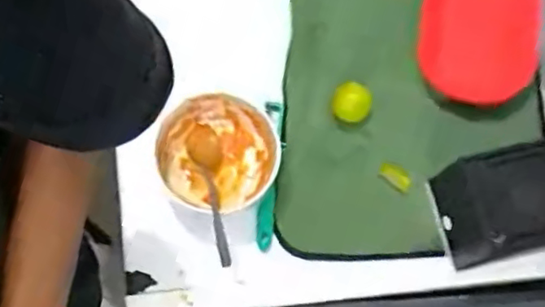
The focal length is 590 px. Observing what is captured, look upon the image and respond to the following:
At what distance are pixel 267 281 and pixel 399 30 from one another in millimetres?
406

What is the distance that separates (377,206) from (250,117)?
0.186 m

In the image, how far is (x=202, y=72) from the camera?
0.811 meters

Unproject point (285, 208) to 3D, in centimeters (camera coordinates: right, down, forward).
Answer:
(1.5, 6.9, 74.3)

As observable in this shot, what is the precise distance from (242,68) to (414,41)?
0.240m

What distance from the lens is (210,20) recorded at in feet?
2.645

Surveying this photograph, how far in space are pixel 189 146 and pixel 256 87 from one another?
167 mm

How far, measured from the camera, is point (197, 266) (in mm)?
633

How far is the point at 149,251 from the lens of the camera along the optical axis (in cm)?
63.5

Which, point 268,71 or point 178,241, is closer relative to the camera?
point 178,241

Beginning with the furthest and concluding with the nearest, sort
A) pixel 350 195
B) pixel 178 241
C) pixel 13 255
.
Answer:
pixel 350 195
pixel 178 241
pixel 13 255

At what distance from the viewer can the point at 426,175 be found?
68.0 cm

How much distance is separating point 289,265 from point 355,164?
0.148 meters

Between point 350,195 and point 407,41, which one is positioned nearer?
point 350,195

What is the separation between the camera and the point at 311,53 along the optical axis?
74.2 cm

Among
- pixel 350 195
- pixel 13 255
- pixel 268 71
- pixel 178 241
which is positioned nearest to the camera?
pixel 13 255

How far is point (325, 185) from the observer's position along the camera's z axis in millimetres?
727

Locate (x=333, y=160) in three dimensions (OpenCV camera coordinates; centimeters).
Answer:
(7.1, 1.0, 72.1)

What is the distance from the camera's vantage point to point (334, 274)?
2.153 feet

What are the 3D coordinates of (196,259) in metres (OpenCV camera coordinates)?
(-0.083, 0.115, 0.633)

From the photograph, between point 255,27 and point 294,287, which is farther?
point 255,27

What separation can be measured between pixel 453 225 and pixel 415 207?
46 millimetres

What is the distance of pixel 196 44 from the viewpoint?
817mm
